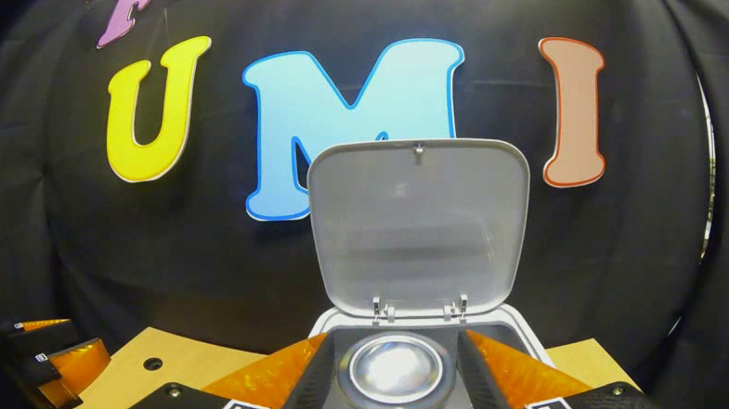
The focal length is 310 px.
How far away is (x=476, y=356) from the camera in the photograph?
0.359 ft

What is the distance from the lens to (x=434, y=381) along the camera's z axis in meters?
0.10

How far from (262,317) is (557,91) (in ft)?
2.25

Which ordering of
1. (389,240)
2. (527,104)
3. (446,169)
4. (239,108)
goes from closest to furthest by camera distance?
(446,169) → (389,240) → (527,104) → (239,108)

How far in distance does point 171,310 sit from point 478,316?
0.64 m

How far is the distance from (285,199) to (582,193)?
0.49 meters

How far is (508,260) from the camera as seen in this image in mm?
245

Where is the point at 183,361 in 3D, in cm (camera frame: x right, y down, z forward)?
(-42.2, 39.0, 48.3)

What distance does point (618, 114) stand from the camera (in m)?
0.36

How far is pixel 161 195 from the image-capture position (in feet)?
1.51

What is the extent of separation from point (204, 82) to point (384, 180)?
0.41m

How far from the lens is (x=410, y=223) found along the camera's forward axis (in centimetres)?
24.9

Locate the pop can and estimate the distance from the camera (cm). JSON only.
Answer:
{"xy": [395, 377], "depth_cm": 10.3}

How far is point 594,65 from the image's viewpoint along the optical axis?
34.1 cm

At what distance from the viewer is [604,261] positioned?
425mm

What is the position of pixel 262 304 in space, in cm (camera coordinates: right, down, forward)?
(-19.2, 20.6, 49.6)

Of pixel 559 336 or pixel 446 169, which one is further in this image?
pixel 559 336

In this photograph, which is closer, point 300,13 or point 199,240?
point 300,13
